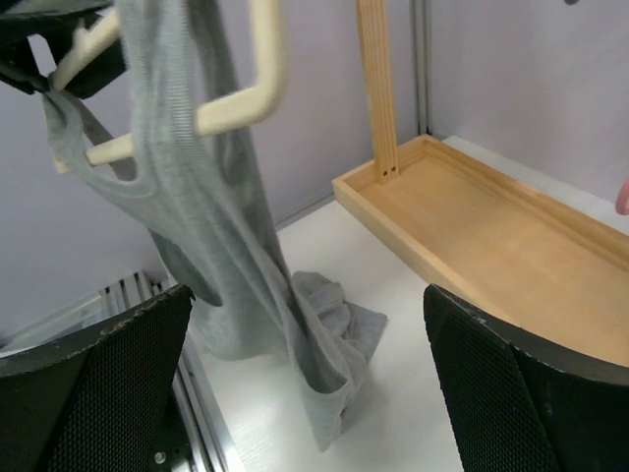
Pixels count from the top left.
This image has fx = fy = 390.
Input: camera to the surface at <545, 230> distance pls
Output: ~62.0 cm
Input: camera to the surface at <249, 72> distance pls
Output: ~67.7 cm
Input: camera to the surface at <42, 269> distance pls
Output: ~67.3 cm
